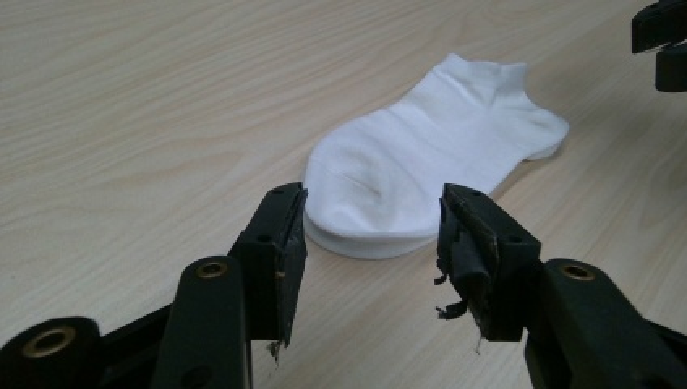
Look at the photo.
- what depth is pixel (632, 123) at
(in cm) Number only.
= 26.0
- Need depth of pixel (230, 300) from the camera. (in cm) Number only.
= 6.2
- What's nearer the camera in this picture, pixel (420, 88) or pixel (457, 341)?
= pixel (457, 341)
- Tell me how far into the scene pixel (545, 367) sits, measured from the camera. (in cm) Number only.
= 6.6
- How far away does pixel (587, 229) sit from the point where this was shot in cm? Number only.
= 19.8
